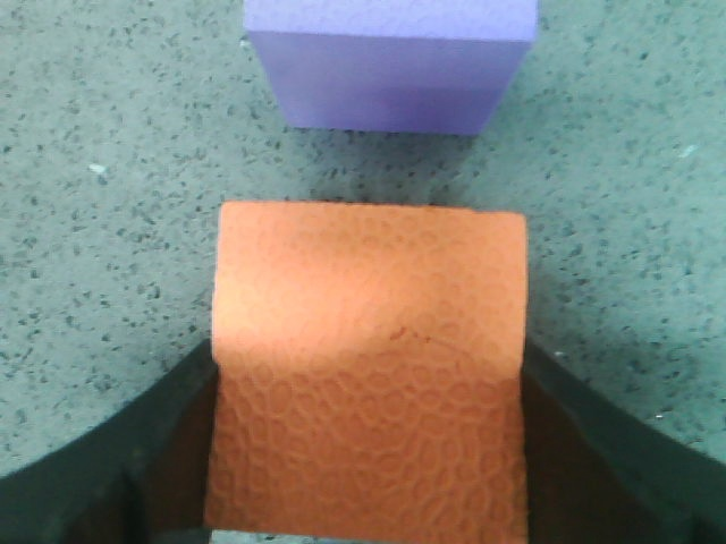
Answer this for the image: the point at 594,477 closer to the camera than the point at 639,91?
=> yes
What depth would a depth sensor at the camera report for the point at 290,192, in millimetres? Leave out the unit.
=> 168
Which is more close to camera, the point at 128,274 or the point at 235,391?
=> point at 235,391
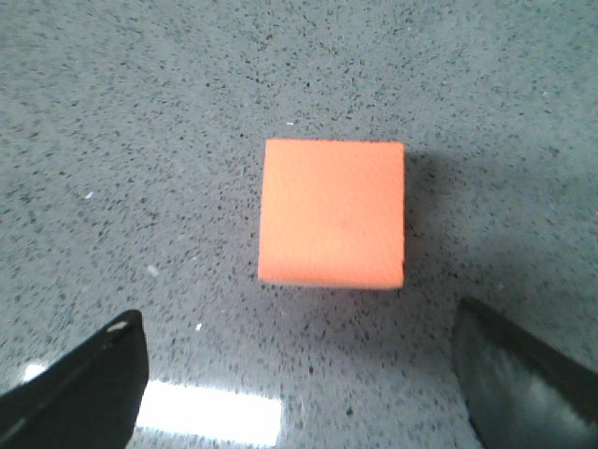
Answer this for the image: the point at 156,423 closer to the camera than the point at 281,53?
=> yes
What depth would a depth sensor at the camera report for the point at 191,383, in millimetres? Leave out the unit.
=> 230
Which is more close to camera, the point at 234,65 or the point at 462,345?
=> point at 462,345
